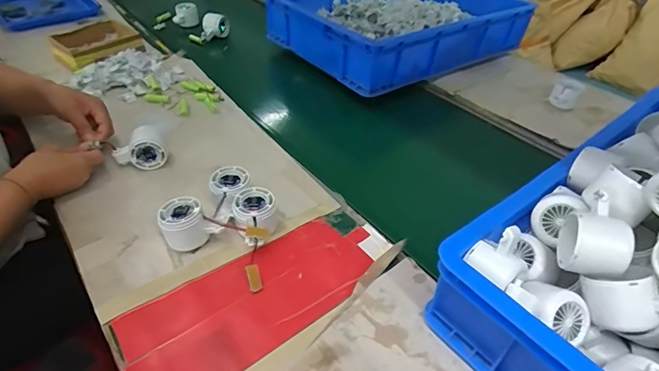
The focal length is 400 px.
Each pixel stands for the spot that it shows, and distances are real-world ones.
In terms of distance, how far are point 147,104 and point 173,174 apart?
8.93 inches

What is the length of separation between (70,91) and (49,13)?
660 millimetres

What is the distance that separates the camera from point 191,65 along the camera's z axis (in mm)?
905

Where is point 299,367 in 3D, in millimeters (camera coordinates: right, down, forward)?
(-31, 192, 421)

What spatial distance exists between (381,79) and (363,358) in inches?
21.65

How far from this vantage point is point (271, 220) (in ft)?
1.856

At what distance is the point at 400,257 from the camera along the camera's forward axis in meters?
0.531

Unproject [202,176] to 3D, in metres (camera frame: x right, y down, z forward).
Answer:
(-0.206, -0.015, 0.649)

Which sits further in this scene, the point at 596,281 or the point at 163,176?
the point at 163,176

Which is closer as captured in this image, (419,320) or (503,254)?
(503,254)

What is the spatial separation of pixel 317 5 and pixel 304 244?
2.337ft

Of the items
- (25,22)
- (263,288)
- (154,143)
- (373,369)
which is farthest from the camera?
(25,22)

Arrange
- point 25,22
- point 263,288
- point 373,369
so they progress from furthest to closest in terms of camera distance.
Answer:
point 25,22 → point 263,288 → point 373,369

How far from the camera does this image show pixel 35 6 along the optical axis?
3.793ft

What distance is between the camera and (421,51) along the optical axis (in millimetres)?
842

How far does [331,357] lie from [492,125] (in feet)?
1.937

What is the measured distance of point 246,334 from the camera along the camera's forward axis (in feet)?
1.471

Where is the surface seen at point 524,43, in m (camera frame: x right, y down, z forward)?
(1.213, -0.883, 2.489)

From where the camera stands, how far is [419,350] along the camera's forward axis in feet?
1.434

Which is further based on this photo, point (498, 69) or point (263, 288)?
point (498, 69)

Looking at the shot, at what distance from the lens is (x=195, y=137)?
0.737 m

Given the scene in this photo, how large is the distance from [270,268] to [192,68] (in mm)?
588

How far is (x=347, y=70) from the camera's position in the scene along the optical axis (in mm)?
832
